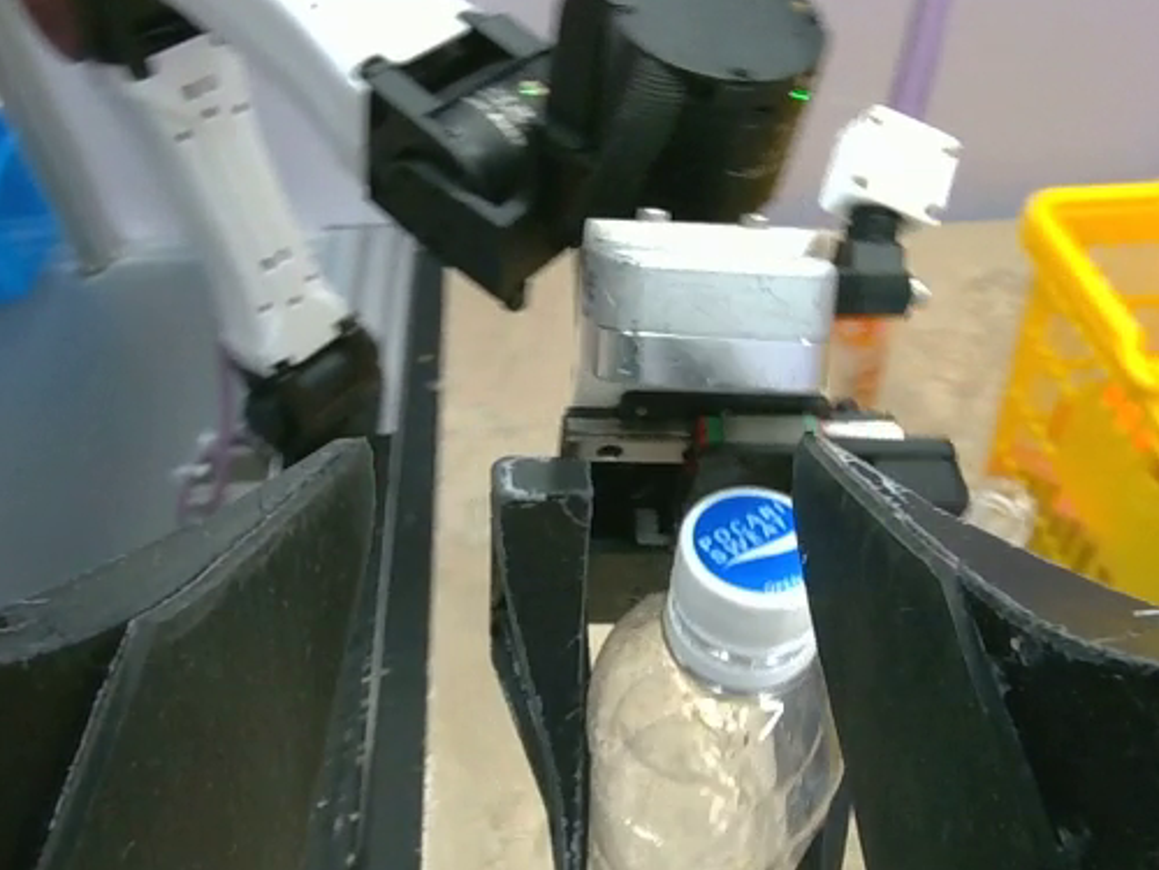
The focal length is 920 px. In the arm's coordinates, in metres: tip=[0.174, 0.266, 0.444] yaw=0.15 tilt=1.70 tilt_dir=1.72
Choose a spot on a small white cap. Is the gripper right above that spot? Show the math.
Small white cap: pixel (738, 620)
Going straight down, the gripper lands at: (589, 699)
Gap right in the picture ≈ 0.028 m
Gap up in the picture ≈ -0.008 m, ignoring height (the point only appears above the landing spot because of the viewpoint)
Picture right, in the arm's axes = (cos(yaw), sin(yaw)) = (cos(0.15), sin(0.15)) = (0.989, 0.149)
Picture up, in the arm's axes = (-sin(yaw), cos(yaw)) = (-0.149, 0.989)
Move = gap right × picture right + gap up × picture up = 0.028 × (0.989, 0.149) + (-0.008) × (-0.149, 0.989) = (0.029, -0.004) m
Goal = tip + move = (0.174, 0.266) + (0.029, -0.004) = (0.203, 0.262) m
Length of the move = √(0.029² + (-0.004)²) = 0.029 m
Lined up (within 0.02 m)? 0.029 ≥ 0.02, so no
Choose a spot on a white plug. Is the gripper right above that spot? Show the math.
White plug: pixel (891, 158)
Going straight down, the gripper lands at: (589, 699)
Gap right in the picture ≈ 0.058 m
Gap up in the picture ≈ 0.051 m
Picture right, in the arm's axes = (cos(yaw), sin(yaw)) = (cos(0.15), sin(0.15)) = (0.989, 0.149)
Picture up, in the arm's axes = (-sin(yaw), cos(yaw)) = (-0.149, 0.989)
Move = gap right × picture right + gap up × picture up = 0.058 × (0.989, 0.149) + 0.051 × (-0.149, 0.989) = (0.050, 0.059) m
Goal = tip + move = (0.174, 0.266) + (0.050, 0.059) = (0.224, 0.325) m
Length of the move = √(0.050² + 0.059²) = 0.077 m
Lined up (within 0.02 m)? 0.077 ≥ 0.02, so no
